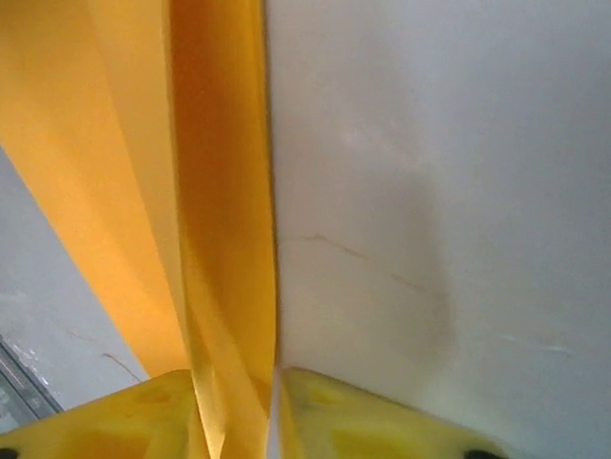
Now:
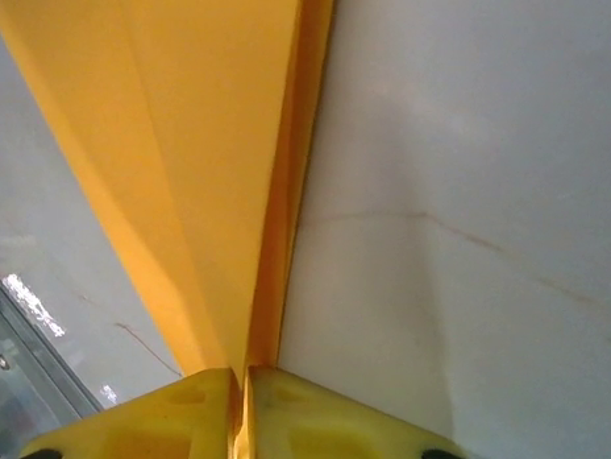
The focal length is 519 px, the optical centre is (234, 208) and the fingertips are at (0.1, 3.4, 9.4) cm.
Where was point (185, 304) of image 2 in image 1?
[164, 326]
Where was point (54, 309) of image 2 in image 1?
[46, 348]
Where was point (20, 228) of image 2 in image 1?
[17, 278]
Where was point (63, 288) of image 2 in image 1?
[56, 327]
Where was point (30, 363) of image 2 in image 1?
[22, 410]
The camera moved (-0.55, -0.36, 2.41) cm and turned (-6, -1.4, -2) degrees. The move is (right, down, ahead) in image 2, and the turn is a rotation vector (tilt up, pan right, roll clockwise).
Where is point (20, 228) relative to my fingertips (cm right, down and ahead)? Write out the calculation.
Match in image 1: (17, 278)
Lens distortion: small
Without the rotation = (17, 278) rotated by (6, 1.4, 2) degrees = (32, 216)
Shift in x = 32 − 20 = 12 px
Pixels from centre = 32 − 234 = -202 px
Depth = (focal length × move right − pixels from centre × move ahead) ÷ shift = (519 × (-0.55) − (-202) × 2.41) ÷ 12 = (-285.45 − (-486.82)) ÷ 12 = 201.37 ÷ 12 = 16.8 cm
Right of the camera = (x − centre x) × depth ÷ focal length = (20 − 234) × 16.8 ÷ 519 = -6.9 cm
Down from the camera = (y − centre y) × depth ÷ focal length = (228 − 208) × 16.8 ÷ 519 = 0.6 cm
From the fingertips = (right, down, depth) − fingertips = (-6.9, 0.6, 16.8) − (0.1, 3.4, 9.4) = (-7.0, -2.8, 7.4) cm
Is that point where the fingertips would close? no
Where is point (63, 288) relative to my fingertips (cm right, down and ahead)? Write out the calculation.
Match in image 1: (56, 327)
Lens distortion: small, but there's too little parallax to triangulate reliably
Estimated depth ≈ 16.3 cm
Right of the camera = (x − centre x) × depth ÷ focal length = (63 − 234) × 16.3 ÷ 519 = -5.4 cm
Down from the camera = (y − centre y) × depth ÷ focal length = (288 − 208) × 16.3 ÷ 519 = 2.5 cm
From the fingertips = (right, down, depth) − fingertips = (-5.4, 2.5, 16.3) − (0.1, 3.4, 9.4) = (-5.5, -0.9, 6.9) cm
Is that point where the fingertips would close? no
